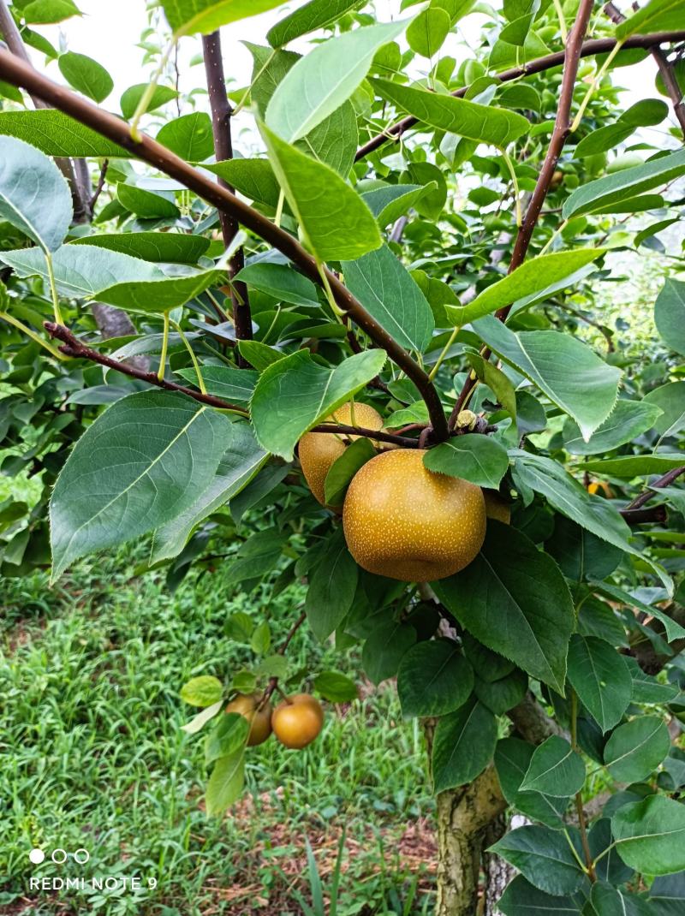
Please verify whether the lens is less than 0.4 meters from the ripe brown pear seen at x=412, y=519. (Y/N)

N.

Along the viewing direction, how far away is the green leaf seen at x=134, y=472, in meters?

The green leaf seen at x=134, y=472 sits about 0.512 meters away.

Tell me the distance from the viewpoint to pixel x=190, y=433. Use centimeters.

That's 53.4 centimeters.

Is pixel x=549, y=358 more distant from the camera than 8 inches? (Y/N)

Y.

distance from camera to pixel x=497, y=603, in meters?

Roughly 0.656 meters.

